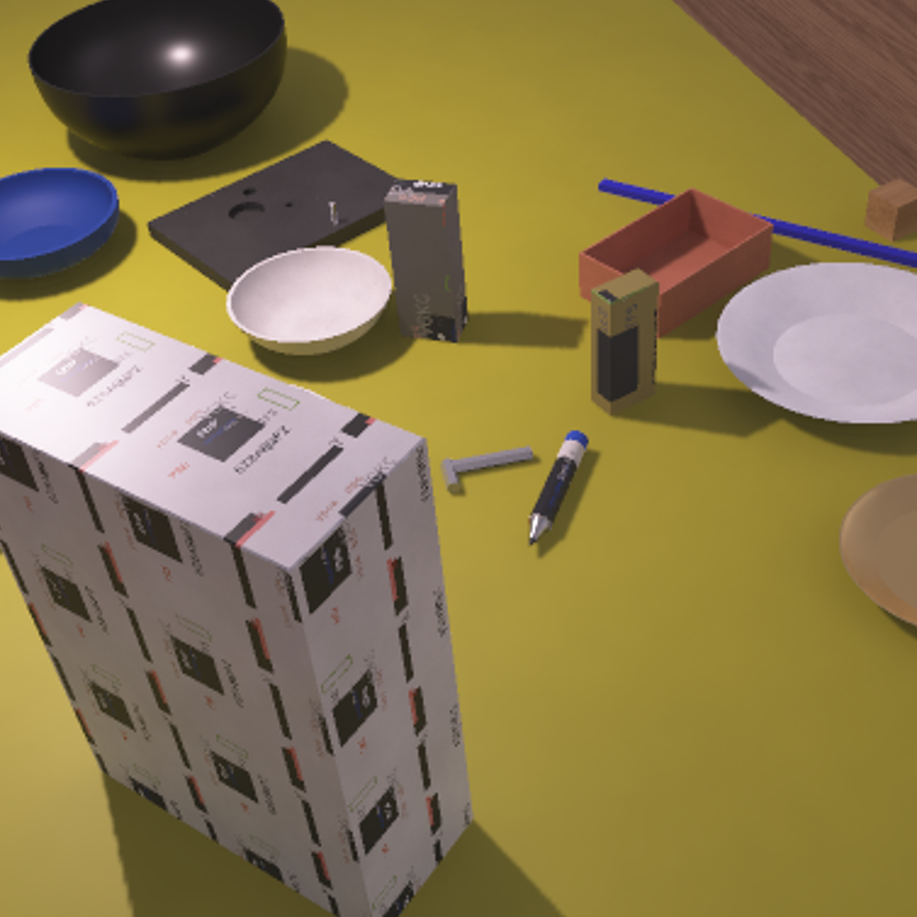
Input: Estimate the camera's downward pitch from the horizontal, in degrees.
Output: approx. 41 degrees
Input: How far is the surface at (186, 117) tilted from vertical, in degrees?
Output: approx. 13 degrees
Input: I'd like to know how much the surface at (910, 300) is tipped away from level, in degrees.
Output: approx. 27 degrees
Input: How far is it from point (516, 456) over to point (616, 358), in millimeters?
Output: approx. 90 millimetres
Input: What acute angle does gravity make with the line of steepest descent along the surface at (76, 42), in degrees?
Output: approx. 11 degrees
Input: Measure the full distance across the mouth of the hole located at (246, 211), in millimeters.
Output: approx. 30 millimetres
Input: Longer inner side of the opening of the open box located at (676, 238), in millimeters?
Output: approx. 118 millimetres
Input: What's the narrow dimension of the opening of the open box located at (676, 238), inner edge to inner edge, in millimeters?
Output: approx. 75 millimetres
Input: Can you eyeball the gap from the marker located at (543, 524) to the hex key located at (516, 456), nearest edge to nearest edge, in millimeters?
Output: approx. 17 millimetres
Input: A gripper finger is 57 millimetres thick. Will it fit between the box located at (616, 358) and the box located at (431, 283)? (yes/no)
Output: yes
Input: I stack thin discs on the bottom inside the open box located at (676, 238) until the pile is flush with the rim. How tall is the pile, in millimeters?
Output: approx. 36 millimetres
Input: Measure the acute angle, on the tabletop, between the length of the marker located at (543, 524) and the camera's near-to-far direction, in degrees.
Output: approx. 24 degrees
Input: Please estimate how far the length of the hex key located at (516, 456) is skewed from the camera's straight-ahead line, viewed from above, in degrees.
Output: approx. 83 degrees
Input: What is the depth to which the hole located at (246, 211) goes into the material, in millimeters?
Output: approx. 7 millimetres
